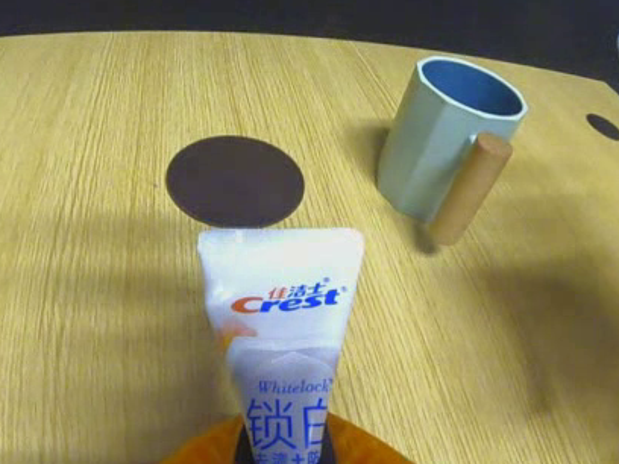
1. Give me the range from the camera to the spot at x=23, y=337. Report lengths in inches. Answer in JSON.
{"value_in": 9.4}
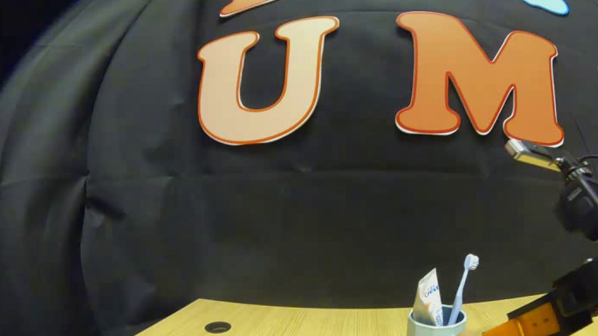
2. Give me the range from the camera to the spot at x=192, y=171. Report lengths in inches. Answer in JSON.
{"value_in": 24.7}
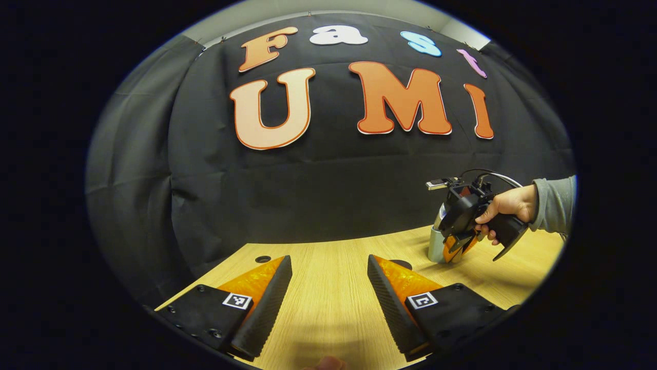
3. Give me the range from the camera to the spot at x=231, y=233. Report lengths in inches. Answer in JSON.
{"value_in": 24.4}
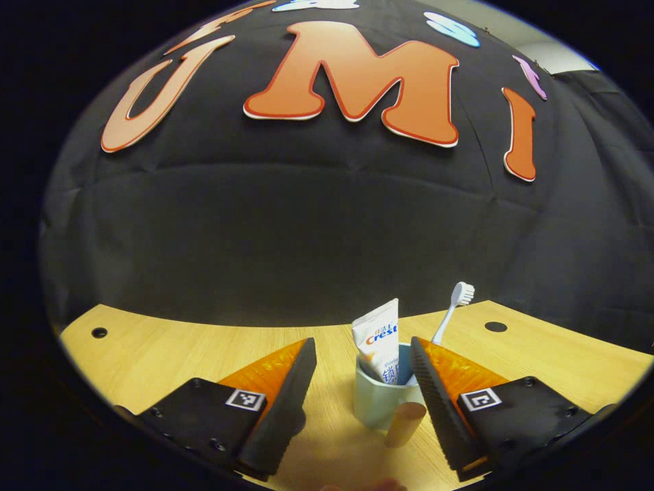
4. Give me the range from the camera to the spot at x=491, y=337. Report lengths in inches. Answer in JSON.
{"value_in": 14.2}
